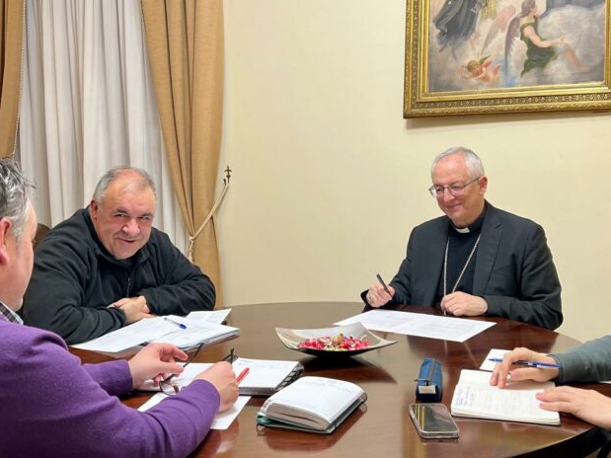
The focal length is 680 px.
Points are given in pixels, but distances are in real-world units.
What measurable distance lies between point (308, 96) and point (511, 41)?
43.0 inches

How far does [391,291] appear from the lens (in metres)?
2.50

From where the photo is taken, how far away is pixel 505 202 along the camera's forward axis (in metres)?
3.08

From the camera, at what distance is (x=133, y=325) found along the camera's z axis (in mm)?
2092

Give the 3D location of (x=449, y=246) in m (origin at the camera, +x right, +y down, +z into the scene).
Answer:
(0.59, 0.07, 2.75)

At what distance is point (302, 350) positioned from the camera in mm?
1688

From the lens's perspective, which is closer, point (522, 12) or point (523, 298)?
point (523, 298)

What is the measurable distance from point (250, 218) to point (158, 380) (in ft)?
7.81

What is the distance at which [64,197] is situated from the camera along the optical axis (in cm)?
400

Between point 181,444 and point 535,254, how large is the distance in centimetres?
177

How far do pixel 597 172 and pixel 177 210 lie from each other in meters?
2.22

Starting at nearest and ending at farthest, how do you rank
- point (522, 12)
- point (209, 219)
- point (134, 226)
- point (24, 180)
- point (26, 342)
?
point (26, 342), point (24, 180), point (134, 226), point (522, 12), point (209, 219)

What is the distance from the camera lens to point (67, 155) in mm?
3992

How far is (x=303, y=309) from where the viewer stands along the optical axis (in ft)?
8.27

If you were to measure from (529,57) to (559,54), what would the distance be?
12 centimetres

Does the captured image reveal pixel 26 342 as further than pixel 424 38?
No

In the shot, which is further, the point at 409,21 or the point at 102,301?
the point at 409,21

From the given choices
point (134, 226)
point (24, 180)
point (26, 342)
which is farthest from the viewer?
point (134, 226)

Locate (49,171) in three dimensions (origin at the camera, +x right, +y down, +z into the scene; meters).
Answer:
(-1.50, -0.34, 4.01)

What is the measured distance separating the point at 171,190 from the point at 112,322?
1872mm

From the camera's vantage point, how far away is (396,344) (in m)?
1.89

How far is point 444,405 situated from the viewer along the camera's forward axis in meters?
1.36

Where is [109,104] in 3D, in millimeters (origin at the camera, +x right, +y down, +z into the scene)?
(-1114, -709, 3872)
